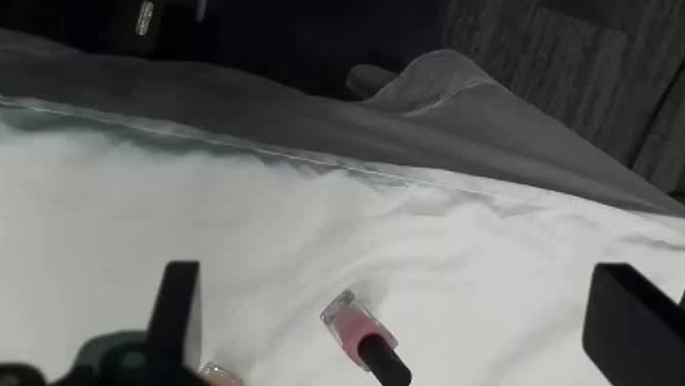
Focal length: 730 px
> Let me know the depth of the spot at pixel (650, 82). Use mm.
1561 mm
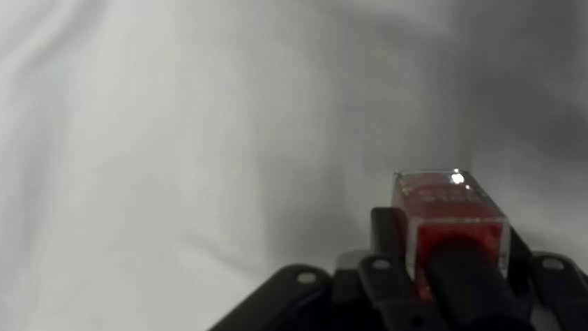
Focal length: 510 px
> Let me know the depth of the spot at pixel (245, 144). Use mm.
211 mm
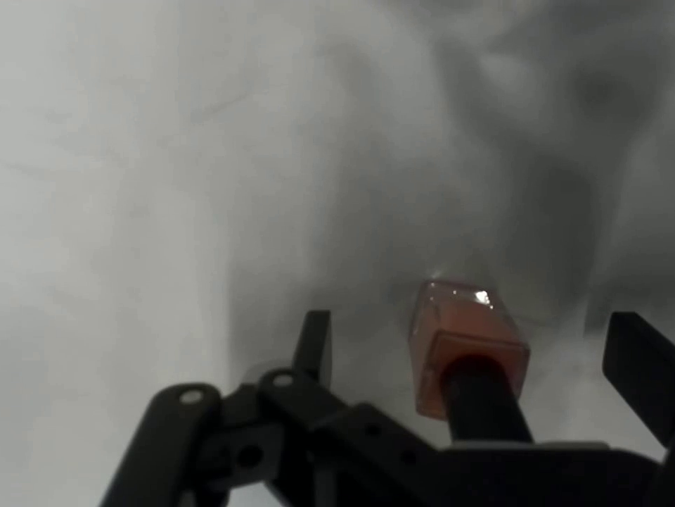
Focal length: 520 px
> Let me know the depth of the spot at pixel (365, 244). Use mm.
166 mm
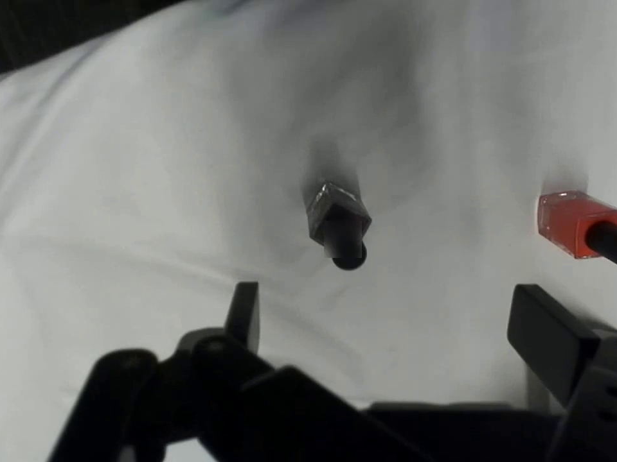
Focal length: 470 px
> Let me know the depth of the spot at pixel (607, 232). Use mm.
260 mm
